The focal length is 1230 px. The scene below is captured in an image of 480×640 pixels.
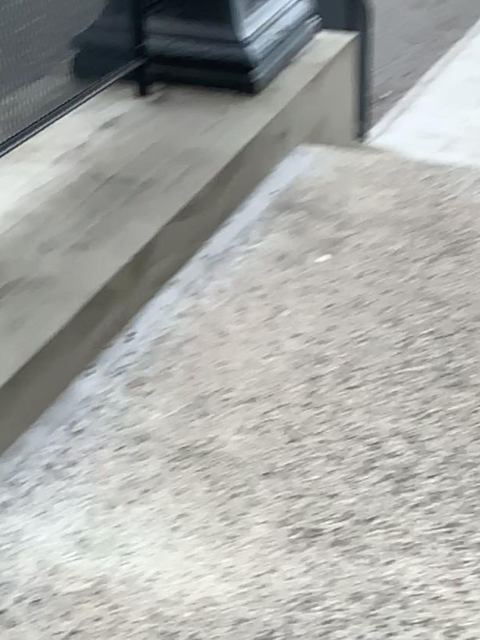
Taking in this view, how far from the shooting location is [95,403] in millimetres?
2583

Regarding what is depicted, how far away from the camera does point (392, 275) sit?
309 cm

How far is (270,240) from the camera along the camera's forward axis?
329 centimetres

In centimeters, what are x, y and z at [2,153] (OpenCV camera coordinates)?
(-62, -44, 328)

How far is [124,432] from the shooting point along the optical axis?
8.17ft

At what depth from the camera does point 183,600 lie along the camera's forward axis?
2.05m

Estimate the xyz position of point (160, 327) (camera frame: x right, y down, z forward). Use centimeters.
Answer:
(-19, 2, 287)

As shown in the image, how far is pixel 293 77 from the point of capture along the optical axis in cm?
393

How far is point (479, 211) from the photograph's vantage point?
11.2 feet

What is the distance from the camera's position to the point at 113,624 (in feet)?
6.58

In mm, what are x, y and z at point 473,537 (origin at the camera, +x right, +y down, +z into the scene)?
(416, 386, 2168)

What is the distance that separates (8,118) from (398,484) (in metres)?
1.46

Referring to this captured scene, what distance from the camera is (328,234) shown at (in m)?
3.31
